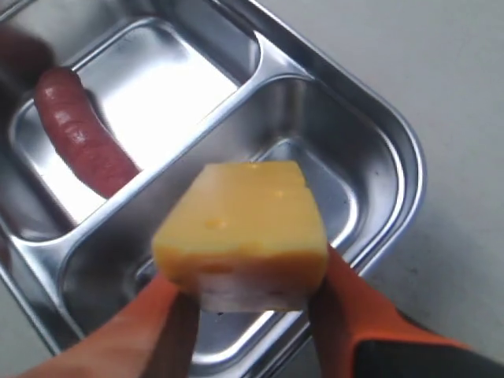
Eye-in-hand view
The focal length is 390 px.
gripper advance to level with the sausage at (84, 145) - 10 centimeters
L/R of the sausage at (84, 145) w.r.t. gripper - left
